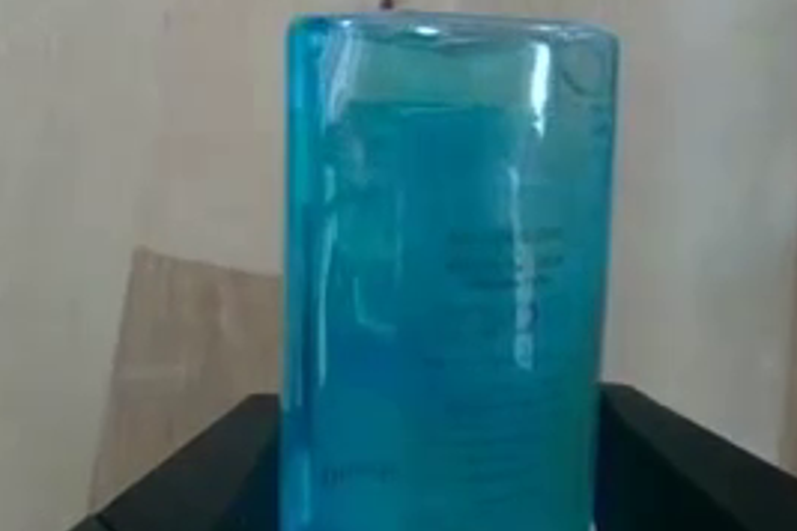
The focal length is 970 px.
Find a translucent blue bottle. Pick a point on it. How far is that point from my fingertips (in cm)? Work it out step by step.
Where the fingertips would meet: pixel (445, 417), depth ≈ 11.0 cm
Translucent blue bottle: pixel (452, 105), depth ≈ 8.7 cm
Forward = object depth − fingertip depth = 8.7 − 11.0 = -2.3 cm
Right of the fingertips ≈ -0.1 cm
Down from the fingertips ≈ -3.2 cm
Distance = √(forward² + right² + down²) = √((-2.3)² + (-0.1)² + (-3.2)²) = 3.9 cm
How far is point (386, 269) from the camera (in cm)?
8.8
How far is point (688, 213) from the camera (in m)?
0.18
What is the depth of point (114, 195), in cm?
14.1
